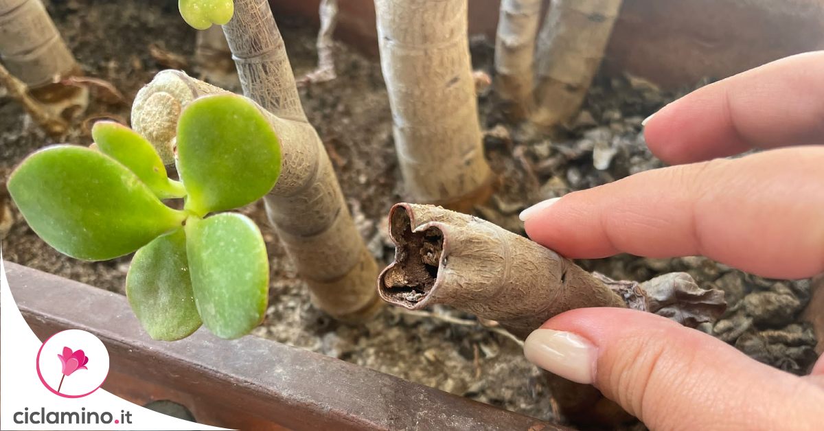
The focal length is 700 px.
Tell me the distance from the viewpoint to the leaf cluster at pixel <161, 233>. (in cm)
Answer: 15.7 cm, roughly.
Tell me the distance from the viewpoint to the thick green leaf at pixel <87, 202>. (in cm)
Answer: 14.8 cm, roughly.
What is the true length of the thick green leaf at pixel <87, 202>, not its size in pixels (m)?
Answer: I'd guess 0.035 m.
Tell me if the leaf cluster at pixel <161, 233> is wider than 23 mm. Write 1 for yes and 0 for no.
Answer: 1
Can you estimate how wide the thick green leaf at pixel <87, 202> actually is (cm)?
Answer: Around 2.2 cm, I'd say.
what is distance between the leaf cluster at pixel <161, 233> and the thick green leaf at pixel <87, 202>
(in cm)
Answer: It comes to 1.7 cm.
